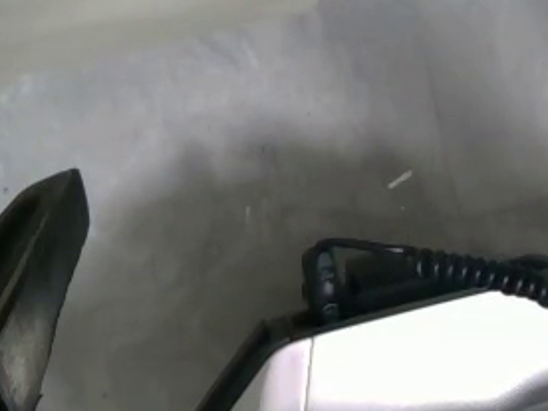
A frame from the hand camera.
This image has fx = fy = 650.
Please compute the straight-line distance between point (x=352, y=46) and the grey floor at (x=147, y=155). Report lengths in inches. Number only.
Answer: 8.9
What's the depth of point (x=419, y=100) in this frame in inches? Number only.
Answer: 25.7
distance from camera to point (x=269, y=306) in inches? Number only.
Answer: 26.0
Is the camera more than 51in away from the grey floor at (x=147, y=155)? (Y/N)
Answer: N
